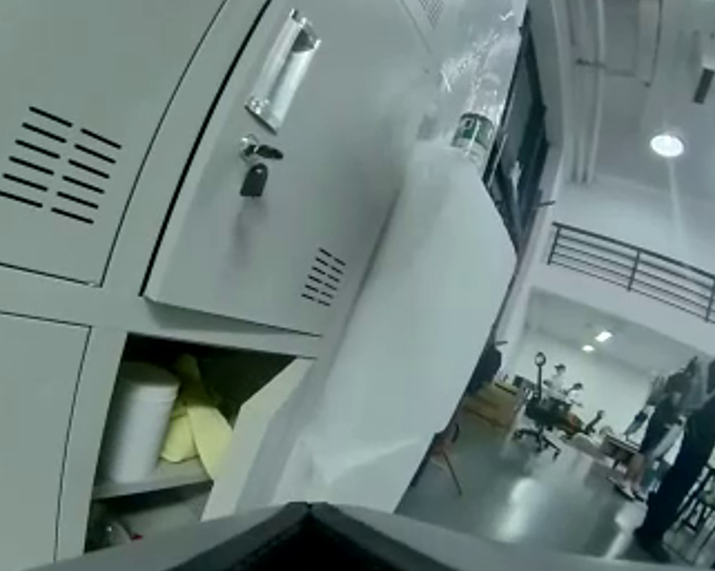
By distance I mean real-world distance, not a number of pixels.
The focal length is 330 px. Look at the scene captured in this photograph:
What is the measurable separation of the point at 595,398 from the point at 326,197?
5.59 m

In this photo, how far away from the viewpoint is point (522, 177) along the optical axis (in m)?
4.13

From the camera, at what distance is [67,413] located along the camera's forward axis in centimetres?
19.1

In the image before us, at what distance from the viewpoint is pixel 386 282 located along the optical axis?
48.5cm

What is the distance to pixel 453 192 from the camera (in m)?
0.50

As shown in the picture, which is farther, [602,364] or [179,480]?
[602,364]

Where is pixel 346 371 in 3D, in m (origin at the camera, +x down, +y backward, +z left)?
(0.124, -0.477, 0.015)

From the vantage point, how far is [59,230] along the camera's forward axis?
0.17m

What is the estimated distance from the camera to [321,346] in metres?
0.45

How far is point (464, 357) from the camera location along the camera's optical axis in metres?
0.76

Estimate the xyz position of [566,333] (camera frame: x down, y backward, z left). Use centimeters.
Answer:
(62.8, -474.5, -315.9)

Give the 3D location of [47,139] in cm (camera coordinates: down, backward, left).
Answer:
(-10.1, -15.3, 18.6)

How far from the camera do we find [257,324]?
337 millimetres

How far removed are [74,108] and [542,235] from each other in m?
5.93

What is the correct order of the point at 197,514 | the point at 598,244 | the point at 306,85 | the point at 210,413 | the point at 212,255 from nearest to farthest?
the point at 212,255
the point at 306,85
the point at 210,413
the point at 197,514
the point at 598,244

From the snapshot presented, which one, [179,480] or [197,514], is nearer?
[179,480]

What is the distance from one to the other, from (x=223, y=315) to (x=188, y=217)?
0.318 feet

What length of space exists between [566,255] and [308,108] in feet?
18.92

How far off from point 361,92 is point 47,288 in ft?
1.19

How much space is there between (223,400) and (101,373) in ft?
1.20

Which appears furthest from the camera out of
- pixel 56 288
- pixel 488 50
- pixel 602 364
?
pixel 602 364

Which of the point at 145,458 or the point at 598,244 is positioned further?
the point at 598,244

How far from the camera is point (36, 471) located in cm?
16.9
